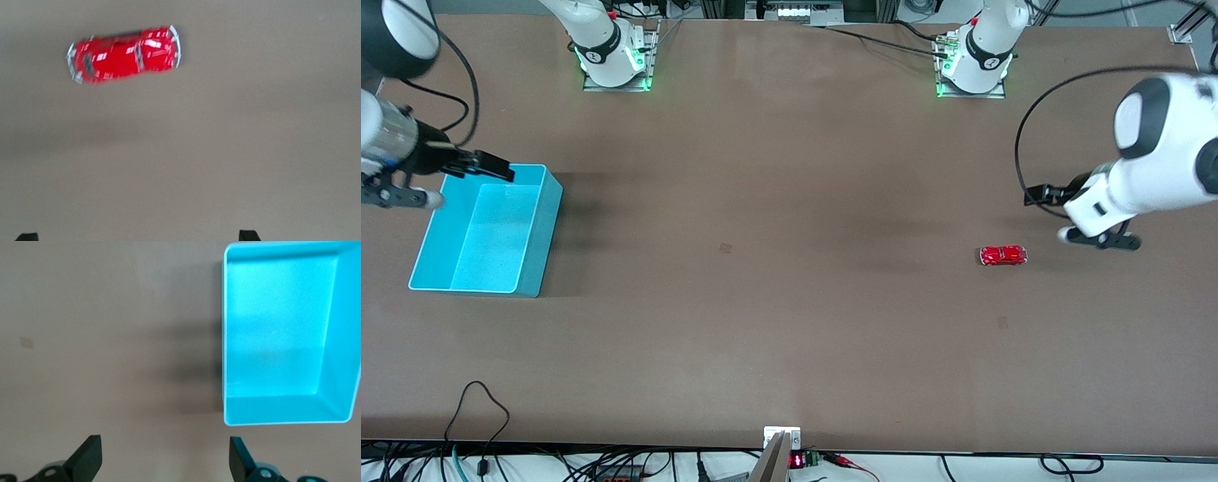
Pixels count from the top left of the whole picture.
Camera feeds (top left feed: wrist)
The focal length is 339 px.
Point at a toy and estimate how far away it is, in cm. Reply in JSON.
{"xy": [123, 56], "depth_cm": 34.3}
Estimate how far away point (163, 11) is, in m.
0.355
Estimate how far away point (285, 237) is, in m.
0.481
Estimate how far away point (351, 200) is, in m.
0.463
